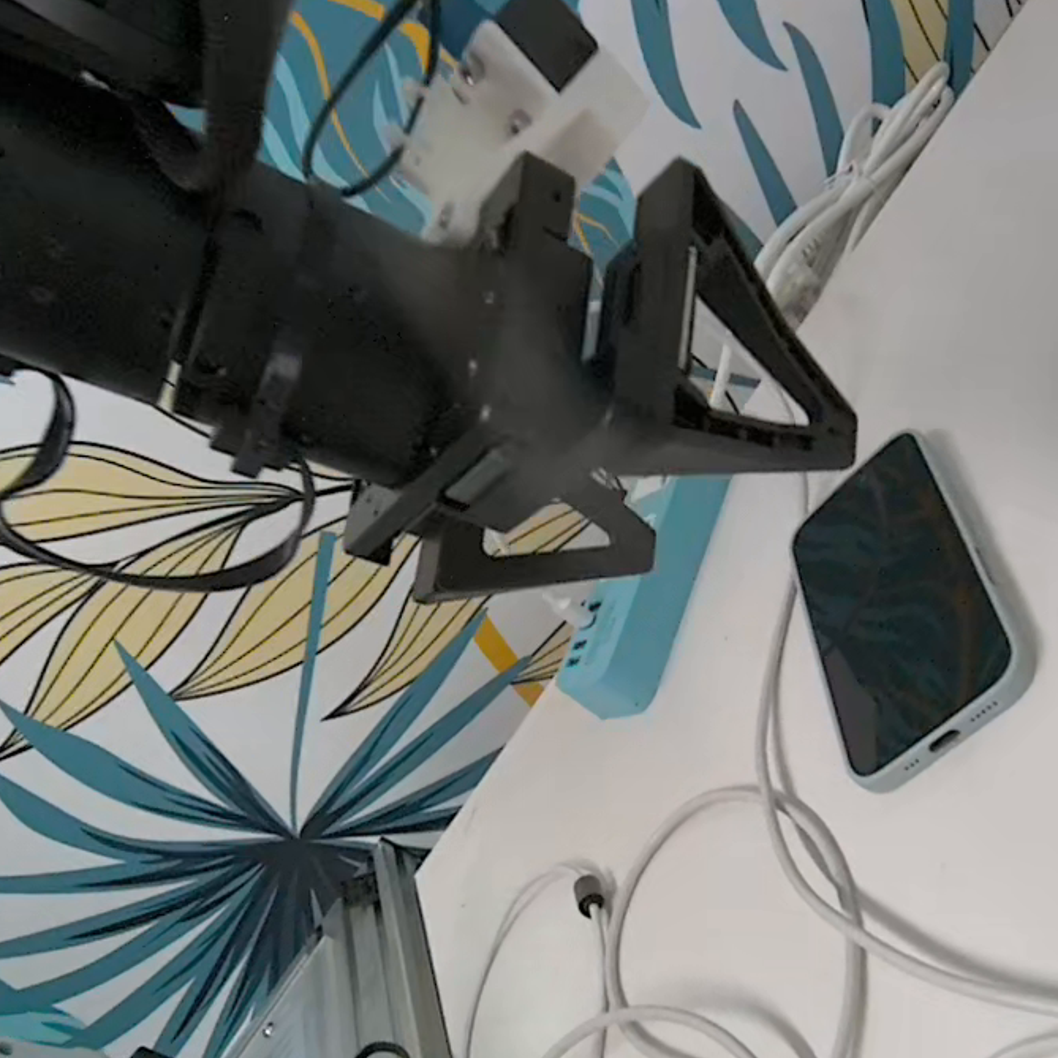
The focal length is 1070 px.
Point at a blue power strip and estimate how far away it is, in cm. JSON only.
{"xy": [630, 619], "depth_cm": 53.4}
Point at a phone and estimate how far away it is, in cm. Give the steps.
Location: (925, 658)
Edges: (817, 653), (982, 565)
Span in the image = sqrt((982 - 817)^2 + (653 - 565)^2) = 187 px
Real span: about 7.1 cm
Distance = focal length * real span / span in the image = 1070 * 7.1 / 187 = 40.6 cm
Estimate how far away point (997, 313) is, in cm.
46.0
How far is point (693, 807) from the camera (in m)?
0.456
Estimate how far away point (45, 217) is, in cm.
19.8
